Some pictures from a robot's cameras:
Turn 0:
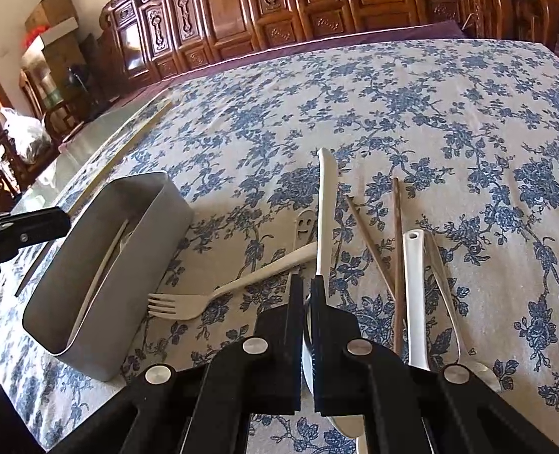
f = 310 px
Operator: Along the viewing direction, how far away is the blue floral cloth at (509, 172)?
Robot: About 21.8 cm.
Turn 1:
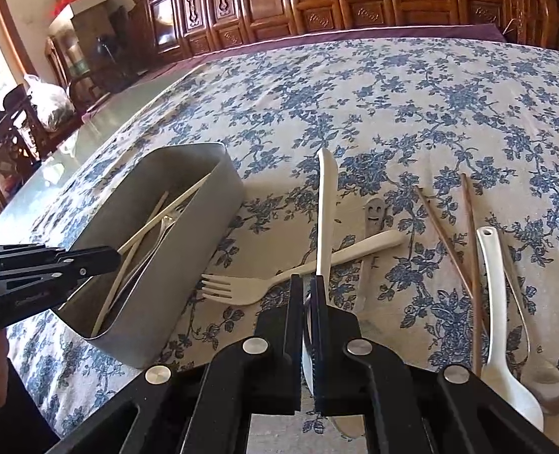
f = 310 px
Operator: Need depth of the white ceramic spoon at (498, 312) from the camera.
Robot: About 13.6 cm.
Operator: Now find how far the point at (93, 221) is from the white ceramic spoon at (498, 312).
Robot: About 33.6 cm.
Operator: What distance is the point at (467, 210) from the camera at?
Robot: About 20.9 cm.
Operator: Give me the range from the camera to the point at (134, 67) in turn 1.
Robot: About 166.7 cm.
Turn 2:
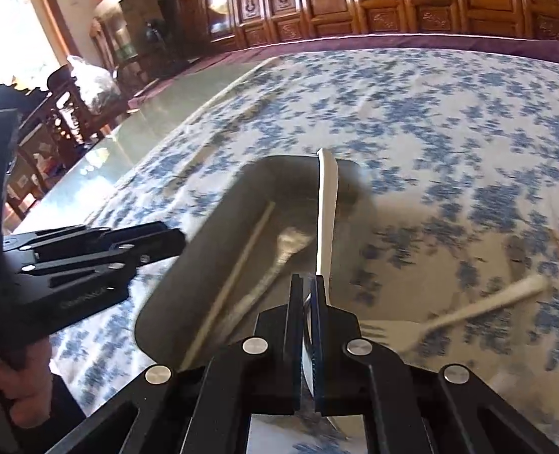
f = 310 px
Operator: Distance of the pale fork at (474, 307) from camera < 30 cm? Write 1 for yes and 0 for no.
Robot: 1
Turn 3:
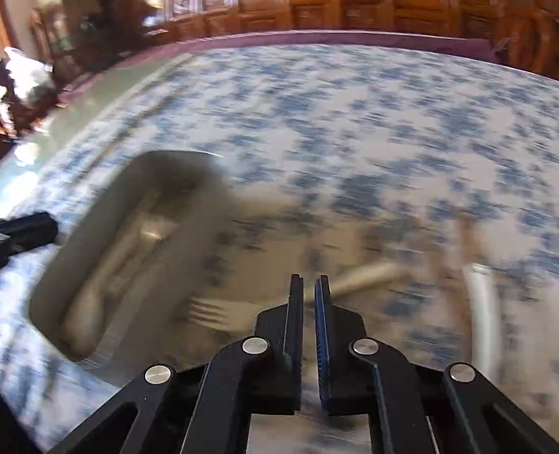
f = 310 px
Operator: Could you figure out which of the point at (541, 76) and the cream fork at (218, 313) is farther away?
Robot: The point at (541, 76).
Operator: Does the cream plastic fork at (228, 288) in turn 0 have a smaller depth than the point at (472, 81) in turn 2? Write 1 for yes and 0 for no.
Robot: 1
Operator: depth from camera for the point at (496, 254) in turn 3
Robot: About 20.8 cm.
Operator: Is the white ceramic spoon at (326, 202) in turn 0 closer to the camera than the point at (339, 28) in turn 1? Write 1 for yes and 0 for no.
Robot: 1
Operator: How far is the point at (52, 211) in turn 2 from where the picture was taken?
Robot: About 55.9 cm.
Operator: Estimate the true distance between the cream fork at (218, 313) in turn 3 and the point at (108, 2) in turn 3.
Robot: About 223.5 cm.
